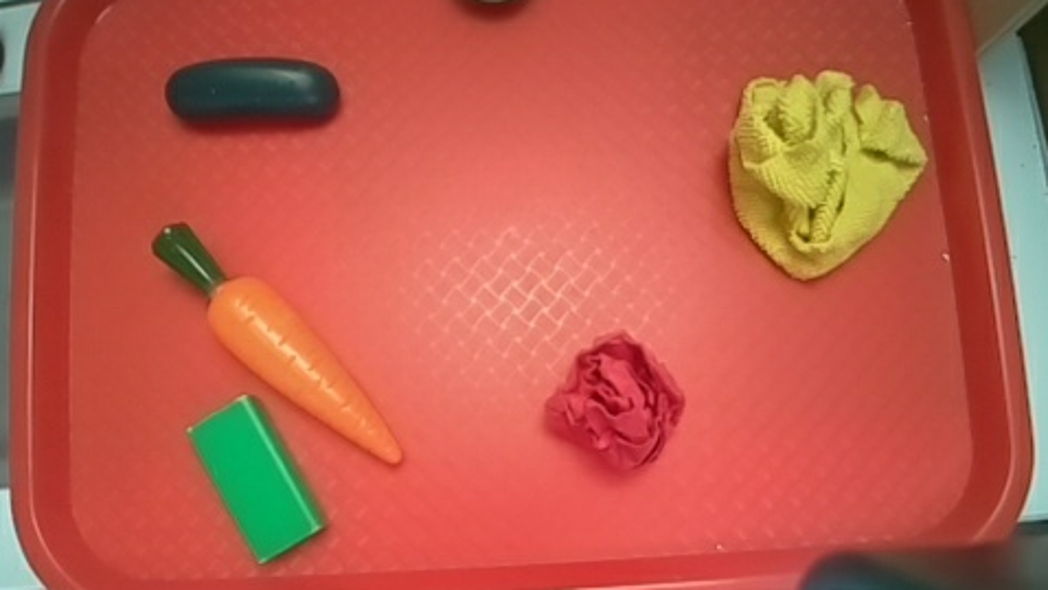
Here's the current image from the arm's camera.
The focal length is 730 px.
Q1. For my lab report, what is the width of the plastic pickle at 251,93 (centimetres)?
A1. 2.4 centimetres

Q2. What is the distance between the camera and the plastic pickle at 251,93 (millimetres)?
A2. 285 millimetres

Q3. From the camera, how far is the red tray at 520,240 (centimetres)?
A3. 29.6 centimetres

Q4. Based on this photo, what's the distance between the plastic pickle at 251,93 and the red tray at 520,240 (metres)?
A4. 0.123 metres

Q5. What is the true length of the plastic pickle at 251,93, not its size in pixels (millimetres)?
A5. 71 millimetres

